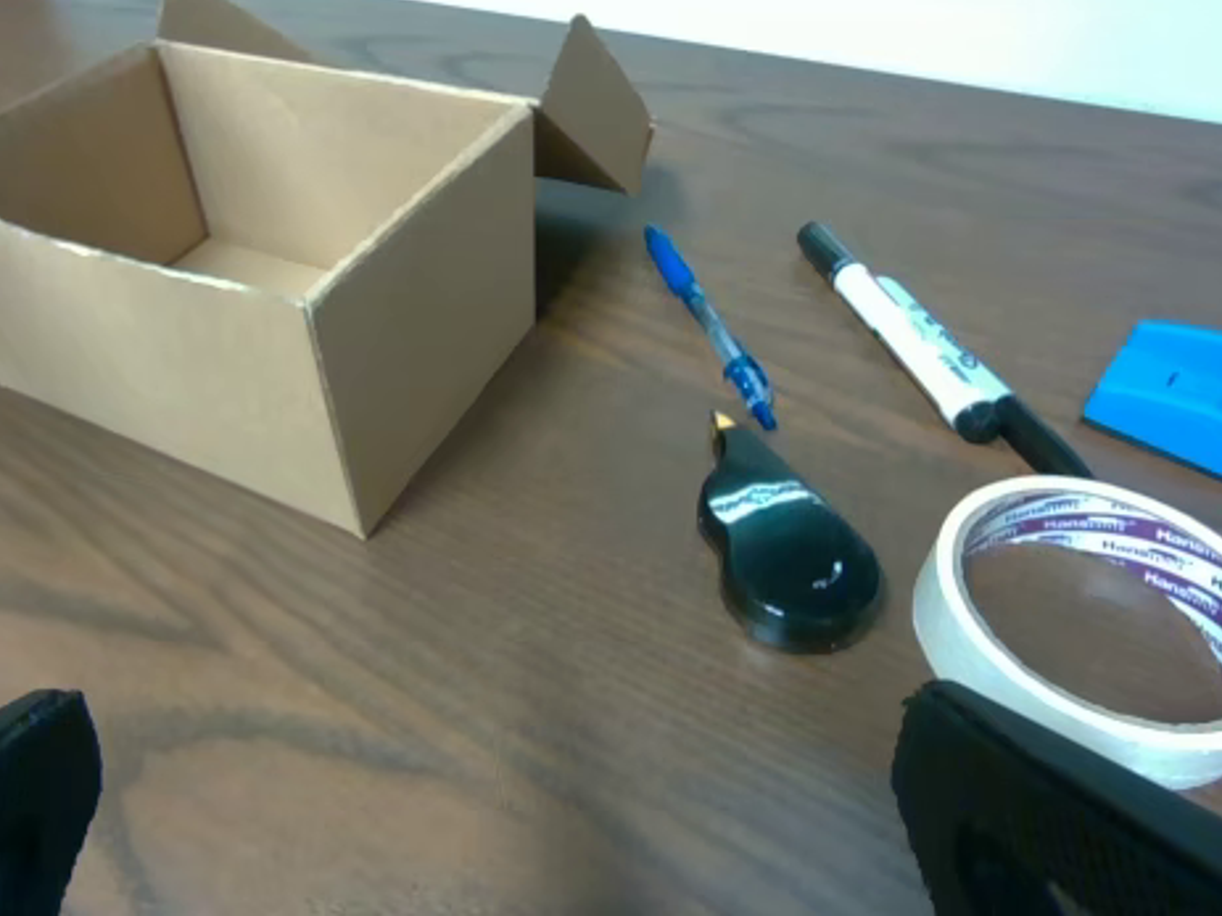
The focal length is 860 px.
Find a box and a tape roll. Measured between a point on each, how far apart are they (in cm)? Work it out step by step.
Box: pixel (220, 233), depth ≈ 43.7 cm
Tape roll: pixel (1093, 518), depth ≈ 26.5 cm
Difference across the image ≈ 35.1 cm
Depth difference = 43.7 - 26.5 = 17.2 cm
Total distance = √(difference across the image² + depth difference²) = √(35.1² + 17.2²) = 39.1 cm
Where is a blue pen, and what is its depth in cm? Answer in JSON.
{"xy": [742, 373], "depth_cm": 33.2}
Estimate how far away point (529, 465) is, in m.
0.316
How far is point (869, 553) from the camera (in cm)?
25.9
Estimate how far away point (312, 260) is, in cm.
41.4
